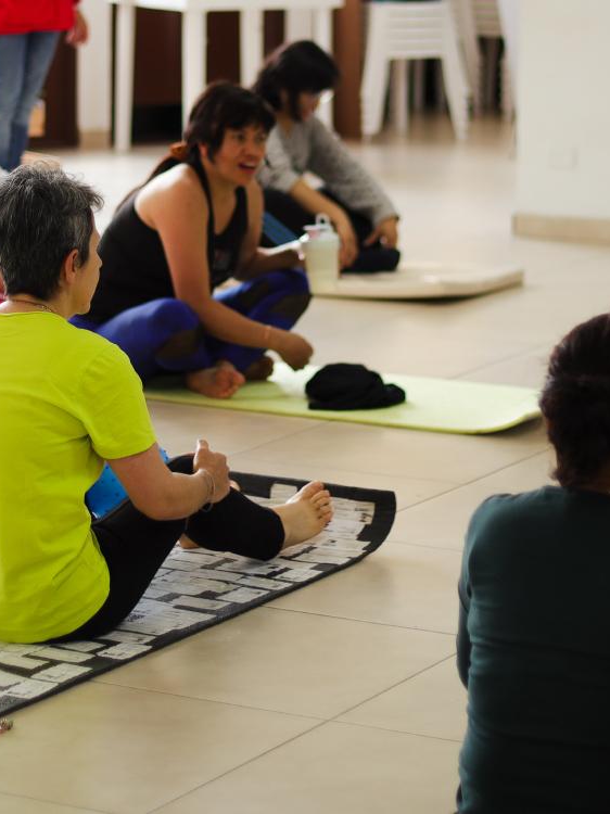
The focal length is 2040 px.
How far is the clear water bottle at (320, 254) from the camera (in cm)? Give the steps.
Endpoints: (317, 217), (333, 286)
Actual size ≈ 23.1 cm
Size in pixels = √((333 - 317)² + (286 - 217)²) = 71 px
Depth = focal length × actual size / size in pixels = 2040 × 23.1 / 71 = 663.7 cm
